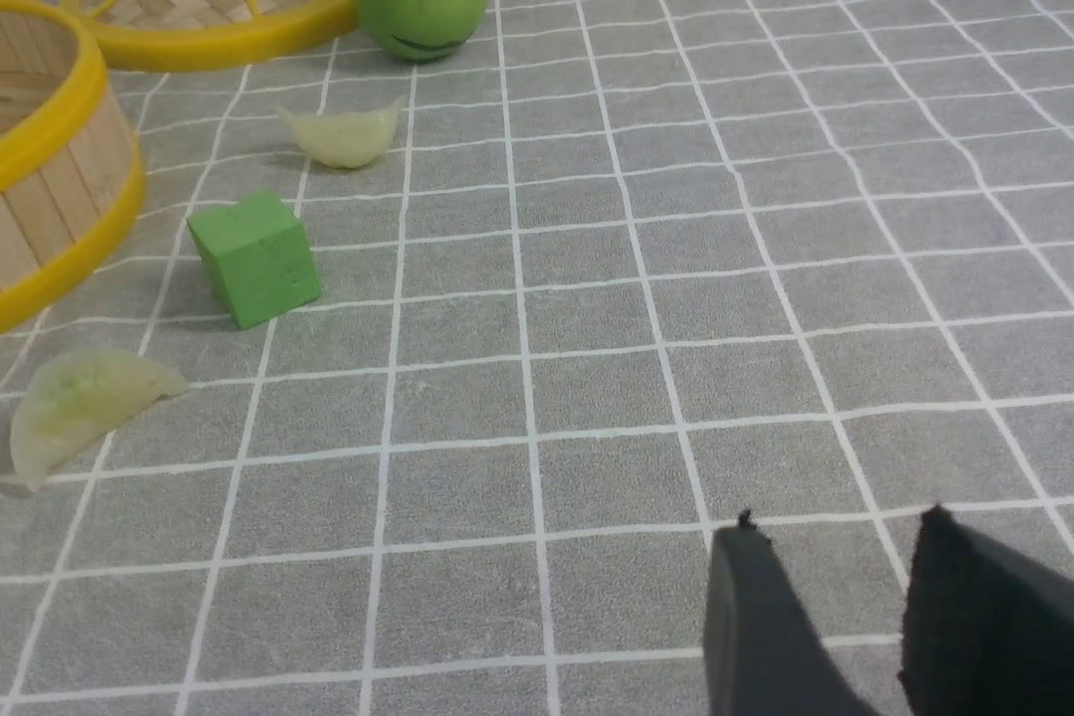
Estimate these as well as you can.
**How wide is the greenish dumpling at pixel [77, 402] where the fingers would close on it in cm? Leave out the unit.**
3.1

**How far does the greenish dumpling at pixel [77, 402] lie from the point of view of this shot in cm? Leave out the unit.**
30.8

